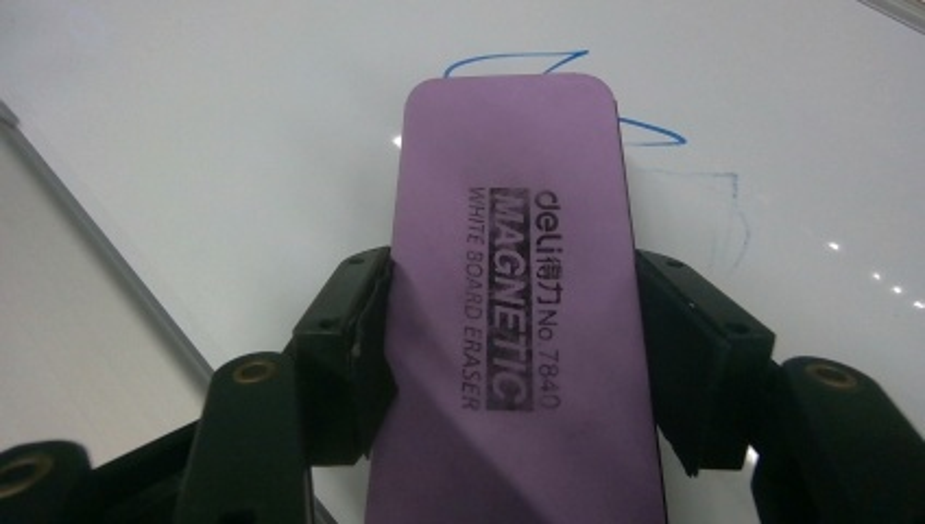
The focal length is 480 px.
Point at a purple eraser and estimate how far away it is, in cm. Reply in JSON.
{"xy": [515, 442], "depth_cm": 7.6}
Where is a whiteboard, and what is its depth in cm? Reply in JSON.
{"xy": [206, 110], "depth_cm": 15.0}
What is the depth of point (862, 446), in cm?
5.2
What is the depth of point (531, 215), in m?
0.09
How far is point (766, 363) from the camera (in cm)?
6.5
